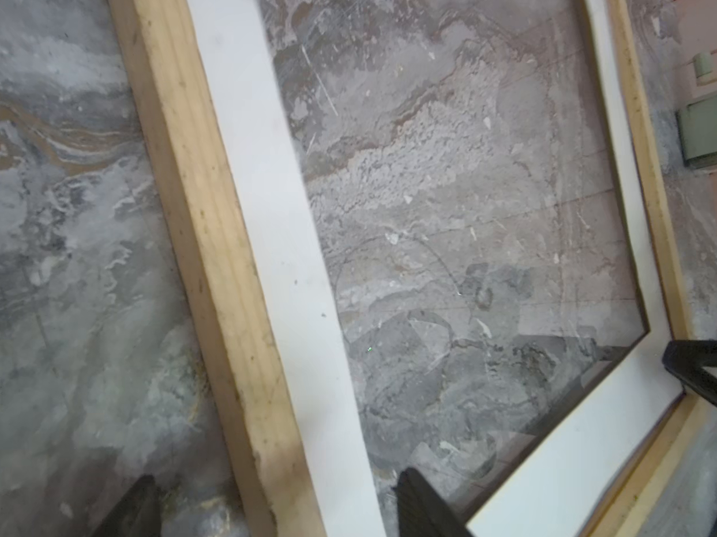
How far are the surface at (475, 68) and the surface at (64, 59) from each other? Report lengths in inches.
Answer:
7.4 in
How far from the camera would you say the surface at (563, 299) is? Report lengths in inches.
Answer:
9.9 in
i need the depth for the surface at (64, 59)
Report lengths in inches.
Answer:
3.5 in
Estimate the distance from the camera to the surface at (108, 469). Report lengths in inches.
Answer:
3.5 in
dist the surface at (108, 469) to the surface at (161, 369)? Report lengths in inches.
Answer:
1.0 in
